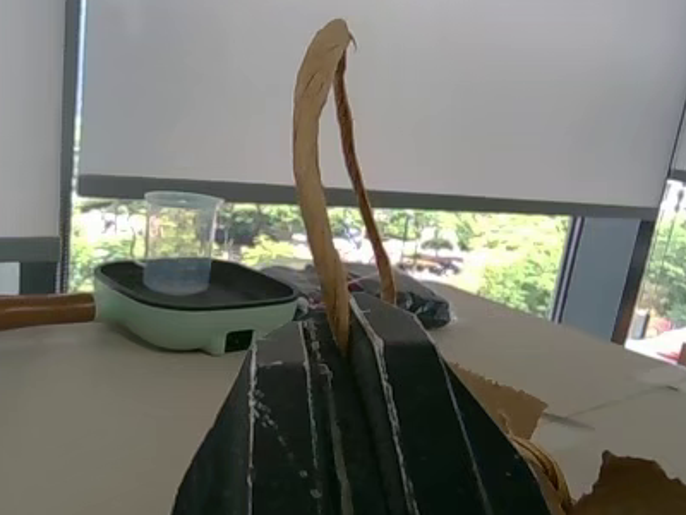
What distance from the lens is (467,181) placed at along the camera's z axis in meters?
1.092

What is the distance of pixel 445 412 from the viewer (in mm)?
67

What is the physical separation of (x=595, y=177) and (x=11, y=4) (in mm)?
961

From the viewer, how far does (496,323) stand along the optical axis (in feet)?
2.759

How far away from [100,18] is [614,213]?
3.108 ft

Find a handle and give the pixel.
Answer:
(311, 163)

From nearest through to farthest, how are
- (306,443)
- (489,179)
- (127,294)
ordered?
(306,443) → (127,294) → (489,179)

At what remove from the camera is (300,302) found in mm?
654

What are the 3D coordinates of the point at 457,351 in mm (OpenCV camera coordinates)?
(116, 98, 713)

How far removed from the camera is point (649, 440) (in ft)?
1.785

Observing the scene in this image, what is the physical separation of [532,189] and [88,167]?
72.1 centimetres

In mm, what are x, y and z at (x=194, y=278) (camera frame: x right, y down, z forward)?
(-149, 21, 664)

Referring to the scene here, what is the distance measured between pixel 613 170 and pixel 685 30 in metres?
0.264

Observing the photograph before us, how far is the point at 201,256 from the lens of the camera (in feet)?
2.186

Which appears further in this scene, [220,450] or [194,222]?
[194,222]

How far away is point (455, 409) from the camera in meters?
0.068

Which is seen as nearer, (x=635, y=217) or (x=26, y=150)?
(x=26, y=150)

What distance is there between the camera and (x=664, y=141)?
129.3 cm
